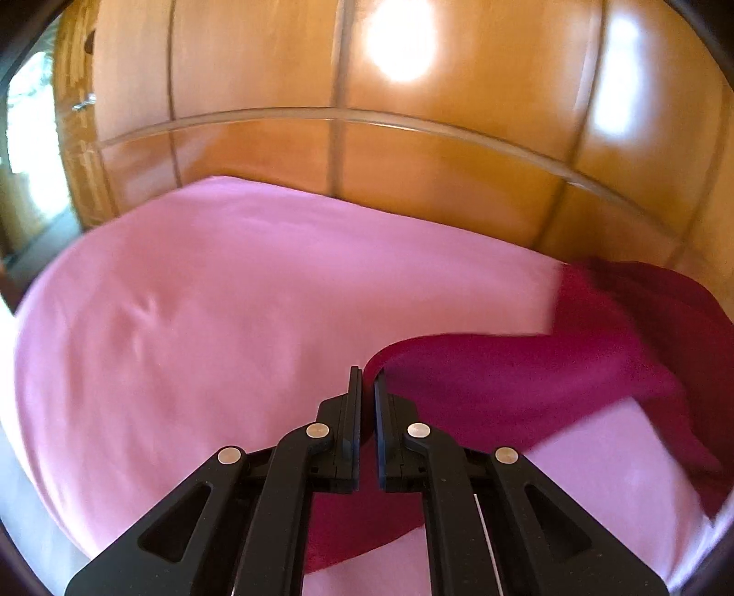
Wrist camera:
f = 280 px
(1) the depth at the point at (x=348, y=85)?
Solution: 34.6 centimeters
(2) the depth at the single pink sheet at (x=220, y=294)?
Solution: 26.5 centimeters
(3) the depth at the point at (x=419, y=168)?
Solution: 42.3 centimeters
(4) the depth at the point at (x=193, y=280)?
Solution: 27.5 centimeters
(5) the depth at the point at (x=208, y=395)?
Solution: 18.5 centimeters
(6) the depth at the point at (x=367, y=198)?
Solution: 48.2 centimeters
